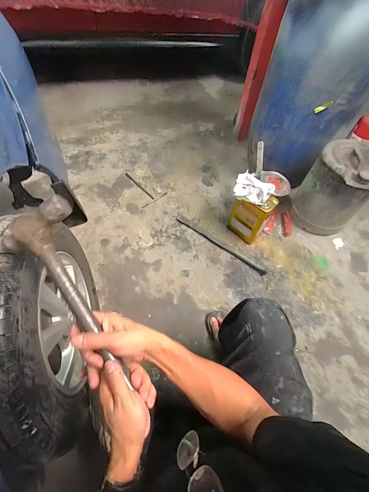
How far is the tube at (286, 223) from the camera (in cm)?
132.5
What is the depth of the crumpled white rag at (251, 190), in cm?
106.0
